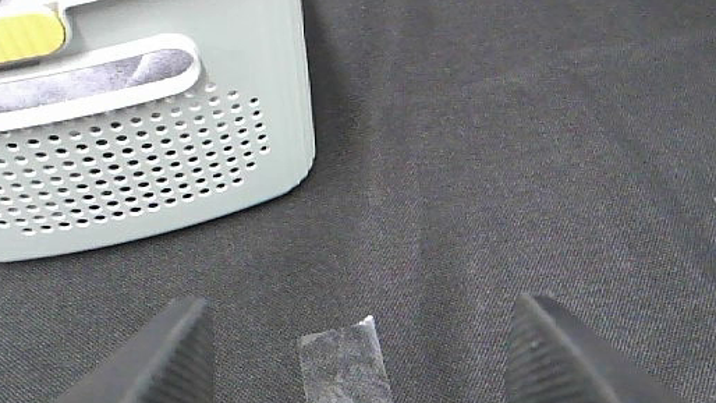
Is the gripper currently to the right of the grey perforated basket near (139, 162), so that it must move left?
(a) No
(b) Yes
b
How far away from the viewer does the grey perforated basket near (139, 162) sit?
(a) 0.101 metres
(b) 0.375 metres
(c) 0.194 metres
b
